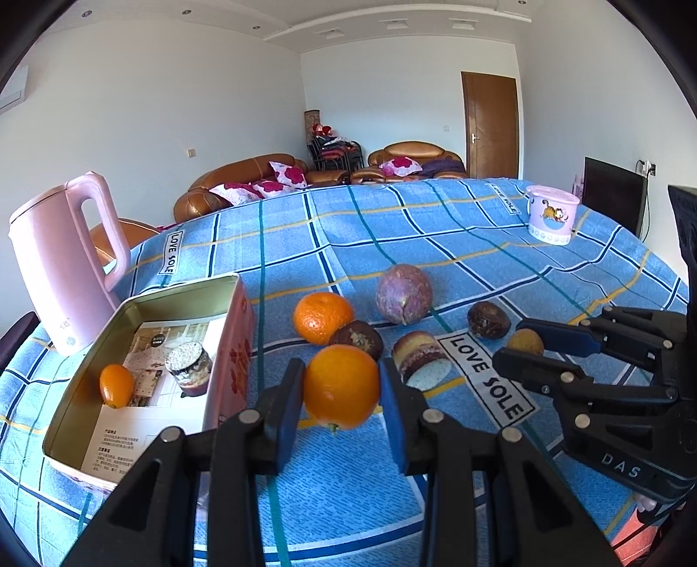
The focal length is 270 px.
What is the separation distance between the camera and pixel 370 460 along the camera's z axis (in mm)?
127

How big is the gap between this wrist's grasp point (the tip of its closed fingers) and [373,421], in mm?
49

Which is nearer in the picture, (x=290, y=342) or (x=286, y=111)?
(x=290, y=342)

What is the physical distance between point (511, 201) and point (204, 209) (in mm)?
2284

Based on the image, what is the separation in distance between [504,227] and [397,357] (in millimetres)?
378

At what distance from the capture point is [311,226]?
39.3 centimetres

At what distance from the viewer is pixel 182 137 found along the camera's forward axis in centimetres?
194.7

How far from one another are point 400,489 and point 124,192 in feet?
8.40

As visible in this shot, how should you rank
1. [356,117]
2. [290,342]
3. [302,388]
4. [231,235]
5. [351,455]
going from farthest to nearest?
1. [356,117]
2. [231,235]
3. [290,342]
4. [351,455]
5. [302,388]

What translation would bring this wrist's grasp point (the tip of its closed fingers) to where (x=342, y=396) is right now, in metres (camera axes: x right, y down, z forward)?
(0.001, 0.005, -0.028)

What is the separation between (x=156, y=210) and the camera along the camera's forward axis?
191.4 centimetres

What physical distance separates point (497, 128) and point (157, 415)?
4698 mm

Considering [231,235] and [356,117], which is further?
[356,117]

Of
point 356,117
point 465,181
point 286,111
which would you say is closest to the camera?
point 465,181

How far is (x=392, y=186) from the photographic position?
45.2 centimetres

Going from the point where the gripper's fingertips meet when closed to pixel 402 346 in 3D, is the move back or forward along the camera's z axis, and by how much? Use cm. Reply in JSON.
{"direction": "forward", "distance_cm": 3.4}

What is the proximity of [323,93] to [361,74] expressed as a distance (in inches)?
28.27

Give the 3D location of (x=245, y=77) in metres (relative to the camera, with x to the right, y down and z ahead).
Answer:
(-1.235, -2.833, 2.386)

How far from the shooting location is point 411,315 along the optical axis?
20.1 cm

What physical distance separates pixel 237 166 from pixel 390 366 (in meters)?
3.02

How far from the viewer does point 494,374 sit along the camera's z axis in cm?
16.3

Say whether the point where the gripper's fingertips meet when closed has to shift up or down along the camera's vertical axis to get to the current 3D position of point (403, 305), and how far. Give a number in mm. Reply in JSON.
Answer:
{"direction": "up", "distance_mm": 29}

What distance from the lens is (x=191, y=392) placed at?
0.544 ft

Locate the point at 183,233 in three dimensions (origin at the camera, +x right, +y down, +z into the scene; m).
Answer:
(-0.265, -0.108, 0.383)

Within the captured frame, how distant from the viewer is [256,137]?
9.503ft

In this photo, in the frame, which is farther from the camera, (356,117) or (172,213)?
(356,117)

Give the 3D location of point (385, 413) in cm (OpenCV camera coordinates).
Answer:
(1.7, 4.5, 9.6)
